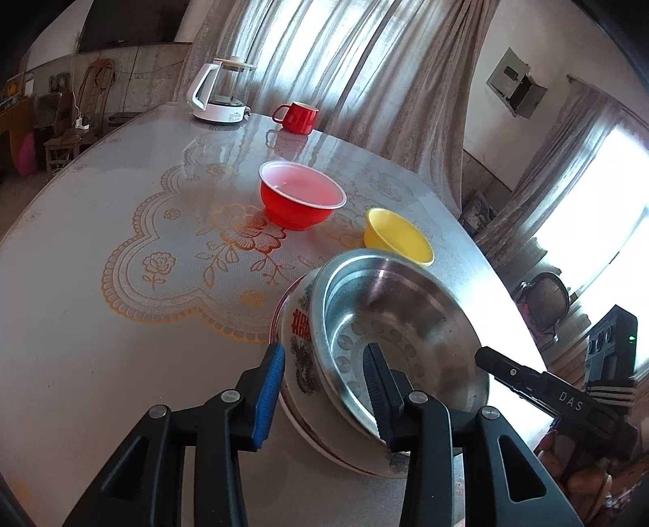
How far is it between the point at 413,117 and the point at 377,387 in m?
1.946

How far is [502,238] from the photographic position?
77.19 inches

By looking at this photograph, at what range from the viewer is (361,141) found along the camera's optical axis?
64.36 inches

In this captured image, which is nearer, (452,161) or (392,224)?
(392,224)

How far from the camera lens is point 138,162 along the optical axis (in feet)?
0.901

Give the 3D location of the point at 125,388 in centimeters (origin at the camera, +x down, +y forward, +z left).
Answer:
(7.2, 11.9, 13.6)

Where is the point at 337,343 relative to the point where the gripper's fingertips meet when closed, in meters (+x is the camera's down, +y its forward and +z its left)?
(0.014, 0.068, -0.012)

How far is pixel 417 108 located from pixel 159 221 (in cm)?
188.8

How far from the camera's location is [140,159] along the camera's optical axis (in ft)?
0.923

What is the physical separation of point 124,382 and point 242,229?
0.203m

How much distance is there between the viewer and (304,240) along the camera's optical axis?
303 mm

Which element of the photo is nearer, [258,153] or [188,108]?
[258,153]

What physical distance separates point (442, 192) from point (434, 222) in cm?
154.8

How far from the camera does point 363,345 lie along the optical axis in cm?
21.0

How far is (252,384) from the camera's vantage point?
8.5cm

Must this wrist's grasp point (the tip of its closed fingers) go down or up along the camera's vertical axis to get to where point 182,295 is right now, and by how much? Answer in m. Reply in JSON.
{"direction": "up", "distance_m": 0.025}

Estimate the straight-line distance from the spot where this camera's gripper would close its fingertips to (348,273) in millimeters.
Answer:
80

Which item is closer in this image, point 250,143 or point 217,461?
point 217,461

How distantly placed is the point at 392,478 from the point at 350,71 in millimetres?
1980

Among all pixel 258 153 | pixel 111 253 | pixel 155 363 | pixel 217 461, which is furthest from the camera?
pixel 258 153

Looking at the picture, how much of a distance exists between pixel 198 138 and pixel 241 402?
1.677 feet

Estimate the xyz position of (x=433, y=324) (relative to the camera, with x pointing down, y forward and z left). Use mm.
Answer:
(41, 230, -111)

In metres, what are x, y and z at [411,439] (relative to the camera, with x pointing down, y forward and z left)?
(0.049, 0.064, -0.028)

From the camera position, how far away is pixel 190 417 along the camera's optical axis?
6.8cm

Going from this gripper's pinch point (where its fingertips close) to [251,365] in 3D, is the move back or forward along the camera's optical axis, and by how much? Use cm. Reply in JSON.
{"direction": "forward", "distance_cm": 4.7}

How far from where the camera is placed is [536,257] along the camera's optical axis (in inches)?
67.09

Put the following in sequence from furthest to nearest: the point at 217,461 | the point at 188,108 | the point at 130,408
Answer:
1. the point at 188,108
2. the point at 130,408
3. the point at 217,461
